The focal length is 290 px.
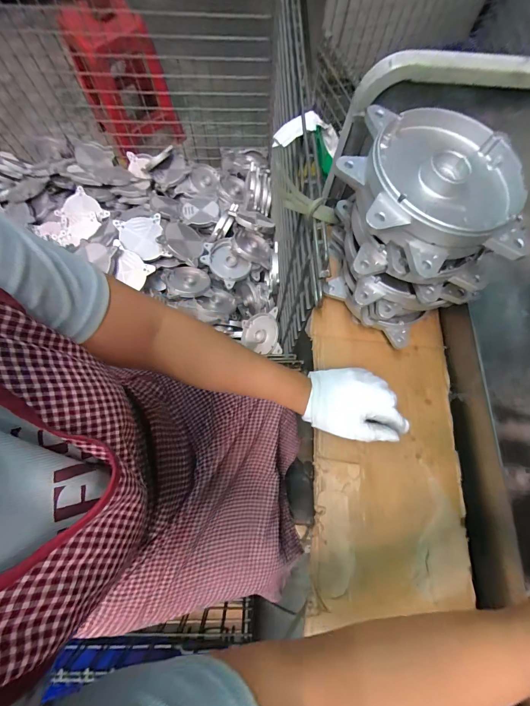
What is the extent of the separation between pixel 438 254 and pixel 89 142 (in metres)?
1.403

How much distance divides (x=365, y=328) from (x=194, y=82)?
107.3cm

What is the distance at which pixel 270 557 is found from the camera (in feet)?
1.775

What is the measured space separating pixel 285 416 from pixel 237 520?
207 mm

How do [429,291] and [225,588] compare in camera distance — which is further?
[225,588]

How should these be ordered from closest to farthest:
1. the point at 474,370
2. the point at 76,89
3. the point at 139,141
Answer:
the point at 474,370
the point at 76,89
the point at 139,141

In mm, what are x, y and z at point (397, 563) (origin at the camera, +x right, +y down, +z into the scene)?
(166, 264, 365)

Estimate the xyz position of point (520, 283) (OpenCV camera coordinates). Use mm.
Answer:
(367, -100, 419)

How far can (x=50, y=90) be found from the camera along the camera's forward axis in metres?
0.991

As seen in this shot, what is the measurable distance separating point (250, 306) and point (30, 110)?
1.053 meters

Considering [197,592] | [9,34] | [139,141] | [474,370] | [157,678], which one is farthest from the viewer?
[139,141]

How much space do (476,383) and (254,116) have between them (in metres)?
1.185

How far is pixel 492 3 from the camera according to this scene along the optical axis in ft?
4.267

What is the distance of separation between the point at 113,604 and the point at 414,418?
495mm

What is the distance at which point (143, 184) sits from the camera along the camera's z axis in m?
1.182

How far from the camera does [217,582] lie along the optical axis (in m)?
0.489

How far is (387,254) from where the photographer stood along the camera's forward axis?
293mm

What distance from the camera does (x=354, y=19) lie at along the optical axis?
1185 millimetres

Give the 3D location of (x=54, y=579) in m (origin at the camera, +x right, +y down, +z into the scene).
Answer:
(-0.133, 0.144, 0.185)

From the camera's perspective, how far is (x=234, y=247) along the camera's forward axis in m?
0.939

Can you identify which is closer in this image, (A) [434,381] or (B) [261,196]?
(A) [434,381]

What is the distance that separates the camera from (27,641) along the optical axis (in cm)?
16.4

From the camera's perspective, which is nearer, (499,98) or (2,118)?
(499,98)
